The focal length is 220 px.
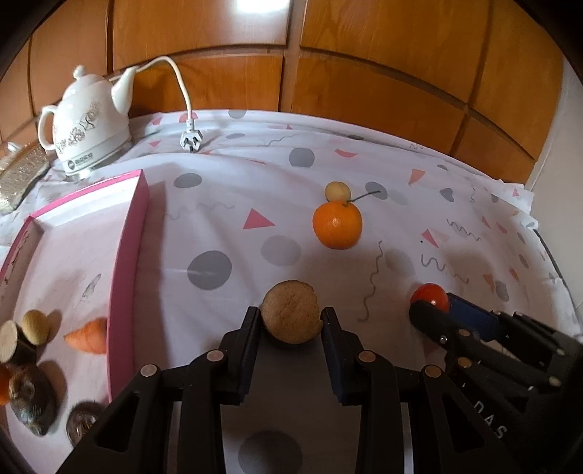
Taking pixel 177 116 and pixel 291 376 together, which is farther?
pixel 177 116

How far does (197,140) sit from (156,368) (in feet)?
0.959

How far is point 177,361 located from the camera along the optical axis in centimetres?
10.1

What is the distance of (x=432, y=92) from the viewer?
282mm

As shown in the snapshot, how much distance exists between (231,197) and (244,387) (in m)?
0.170

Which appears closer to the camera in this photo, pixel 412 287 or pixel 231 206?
pixel 412 287

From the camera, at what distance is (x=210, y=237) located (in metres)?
0.163

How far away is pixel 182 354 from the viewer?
104mm

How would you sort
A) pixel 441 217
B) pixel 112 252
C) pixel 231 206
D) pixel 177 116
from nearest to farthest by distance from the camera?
pixel 112 252
pixel 231 206
pixel 441 217
pixel 177 116

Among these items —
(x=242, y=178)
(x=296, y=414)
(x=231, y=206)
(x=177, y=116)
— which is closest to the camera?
(x=296, y=414)

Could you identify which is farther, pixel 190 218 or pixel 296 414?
pixel 190 218

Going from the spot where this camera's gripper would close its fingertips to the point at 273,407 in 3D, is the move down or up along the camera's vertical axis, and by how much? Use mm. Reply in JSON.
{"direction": "down", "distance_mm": 42}

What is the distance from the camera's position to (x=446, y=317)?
10.1cm

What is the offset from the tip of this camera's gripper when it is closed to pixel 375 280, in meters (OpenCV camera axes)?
(0.066, -0.014, 0.030)

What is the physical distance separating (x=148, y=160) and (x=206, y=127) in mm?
155

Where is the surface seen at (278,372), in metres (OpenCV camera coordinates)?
(-0.005, 0.063, 0.107)

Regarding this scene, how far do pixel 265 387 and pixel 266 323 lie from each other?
0.035 meters

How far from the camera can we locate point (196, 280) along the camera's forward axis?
137mm

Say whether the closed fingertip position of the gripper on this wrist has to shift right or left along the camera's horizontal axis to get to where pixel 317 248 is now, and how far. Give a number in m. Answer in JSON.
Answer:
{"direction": "right", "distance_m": 0.023}

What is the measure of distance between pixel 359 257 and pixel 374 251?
1.9cm

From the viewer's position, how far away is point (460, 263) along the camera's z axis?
18.8cm

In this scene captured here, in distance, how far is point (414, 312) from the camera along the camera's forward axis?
0.125m

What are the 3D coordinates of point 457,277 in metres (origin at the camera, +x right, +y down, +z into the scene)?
(0.165, 0.023, 0.173)

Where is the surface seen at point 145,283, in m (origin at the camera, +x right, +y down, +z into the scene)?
(-0.096, 0.020, 0.128)

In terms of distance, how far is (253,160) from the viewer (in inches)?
9.60

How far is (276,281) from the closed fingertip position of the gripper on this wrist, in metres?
0.025

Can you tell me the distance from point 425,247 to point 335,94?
1.015 ft
